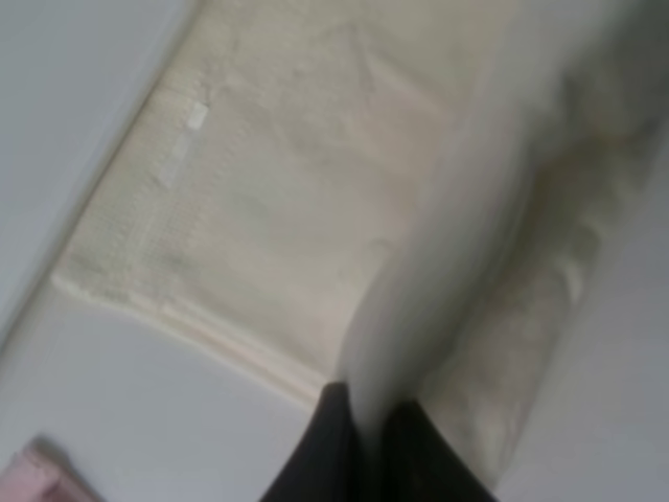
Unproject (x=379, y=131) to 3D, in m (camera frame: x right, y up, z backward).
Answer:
(0.015, 0.038, -0.207)

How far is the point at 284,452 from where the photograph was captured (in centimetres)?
20.1

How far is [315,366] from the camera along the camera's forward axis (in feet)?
0.666

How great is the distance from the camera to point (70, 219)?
0.695ft

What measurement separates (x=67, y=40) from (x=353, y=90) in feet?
0.326

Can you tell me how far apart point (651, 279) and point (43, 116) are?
20.4cm

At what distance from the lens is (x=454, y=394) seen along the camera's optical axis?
0.201m

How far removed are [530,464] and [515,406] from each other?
19 millimetres

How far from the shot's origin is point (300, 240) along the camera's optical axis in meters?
0.207

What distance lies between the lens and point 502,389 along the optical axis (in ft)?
0.659

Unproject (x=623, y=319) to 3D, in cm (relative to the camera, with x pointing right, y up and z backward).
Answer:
(9.0, -2.2, -20.0)

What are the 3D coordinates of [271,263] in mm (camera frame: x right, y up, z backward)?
(-20, -4, -206)

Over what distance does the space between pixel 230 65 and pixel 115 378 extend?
0.357ft

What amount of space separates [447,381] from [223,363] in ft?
0.235

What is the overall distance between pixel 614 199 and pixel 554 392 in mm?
64

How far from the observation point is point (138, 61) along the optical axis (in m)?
0.216

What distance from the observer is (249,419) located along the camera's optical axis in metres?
0.202

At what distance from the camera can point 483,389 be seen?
201mm
